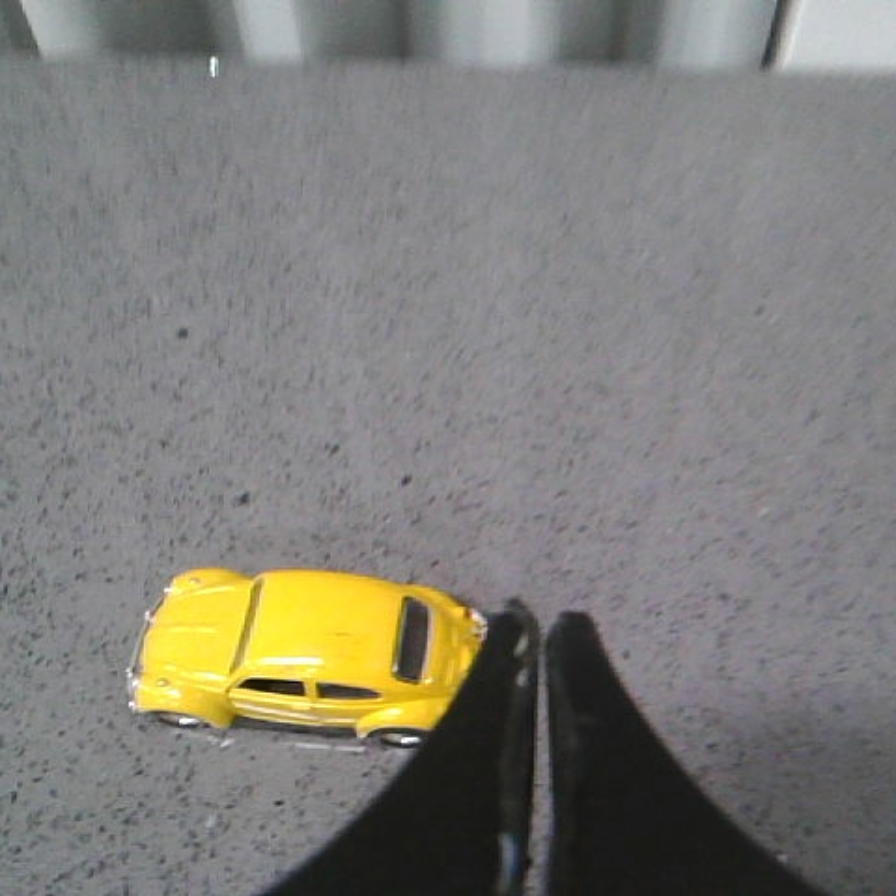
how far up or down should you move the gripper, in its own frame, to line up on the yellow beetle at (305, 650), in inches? The gripper should go 3.4 inches down.
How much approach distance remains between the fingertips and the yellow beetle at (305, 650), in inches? I'd say 5.2 inches.
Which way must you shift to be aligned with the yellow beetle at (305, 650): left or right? Left, I think.
